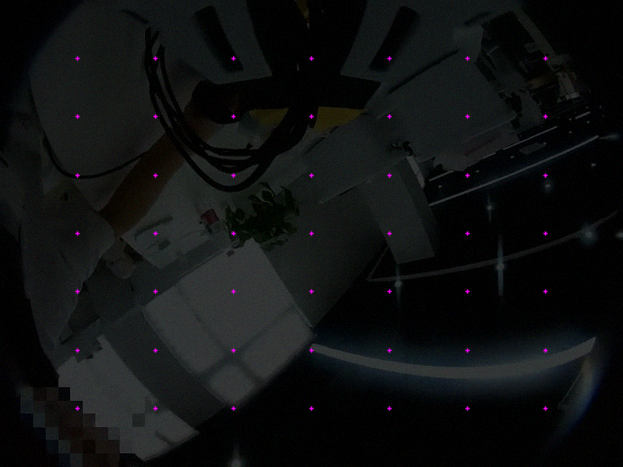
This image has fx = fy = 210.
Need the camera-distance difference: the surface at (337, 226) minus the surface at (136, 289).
about 2.04 m
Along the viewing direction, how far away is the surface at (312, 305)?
about 3.00 m
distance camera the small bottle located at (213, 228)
about 0.70 m
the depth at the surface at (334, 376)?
about 2.05 m
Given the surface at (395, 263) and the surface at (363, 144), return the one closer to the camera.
the surface at (363, 144)
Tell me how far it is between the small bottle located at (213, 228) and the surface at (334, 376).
about 2.36 m
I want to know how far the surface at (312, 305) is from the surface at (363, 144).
about 2.74 m
